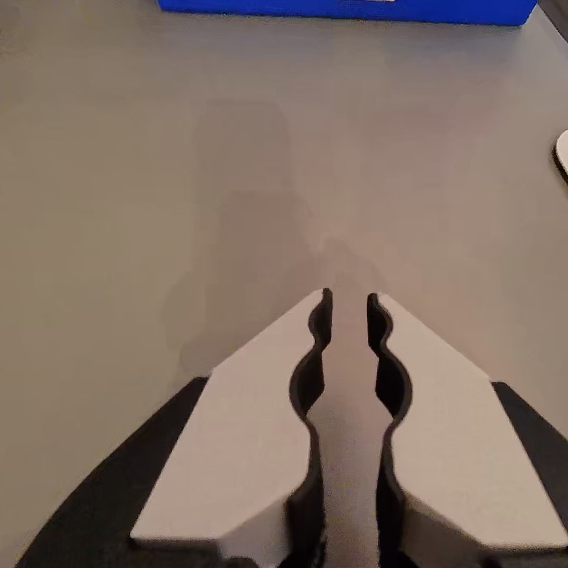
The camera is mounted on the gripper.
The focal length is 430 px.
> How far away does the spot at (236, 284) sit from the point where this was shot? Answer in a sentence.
From where the picture was taken, the spot at (236, 284) is about 0.198 metres away.
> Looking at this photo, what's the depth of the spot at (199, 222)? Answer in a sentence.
The spot at (199, 222) appears at a camera distance of 0.217 metres.
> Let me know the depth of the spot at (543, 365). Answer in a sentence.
The spot at (543, 365) sits 0.177 metres from the camera.
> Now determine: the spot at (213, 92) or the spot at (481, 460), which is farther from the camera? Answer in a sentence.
As for the spot at (213, 92) and the spot at (481, 460), the farther away is the spot at (213, 92).
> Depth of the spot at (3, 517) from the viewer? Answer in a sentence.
Along the camera's viewing axis, the spot at (3, 517) is 0.145 metres out.
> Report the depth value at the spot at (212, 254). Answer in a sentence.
Along the camera's viewing axis, the spot at (212, 254) is 0.207 metres out.
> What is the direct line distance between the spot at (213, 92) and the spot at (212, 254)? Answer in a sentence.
The segment joining the spot at (213, 92) and the spot at (212, 254) has a length of 0.115 metres.
